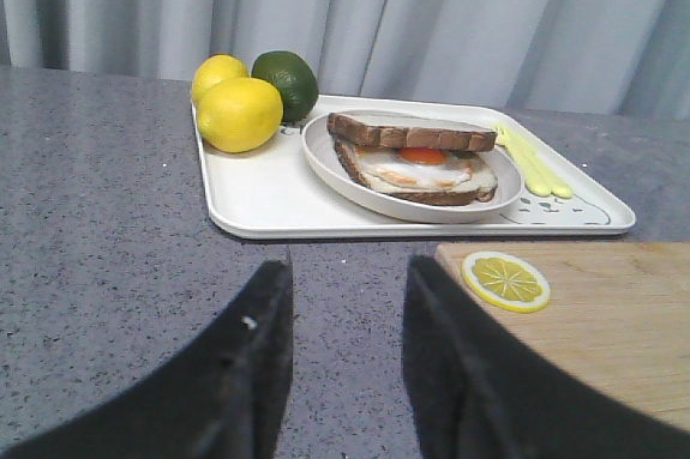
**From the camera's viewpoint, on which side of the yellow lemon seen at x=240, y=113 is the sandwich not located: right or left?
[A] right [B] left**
B

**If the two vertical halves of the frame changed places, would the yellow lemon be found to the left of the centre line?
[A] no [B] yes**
A

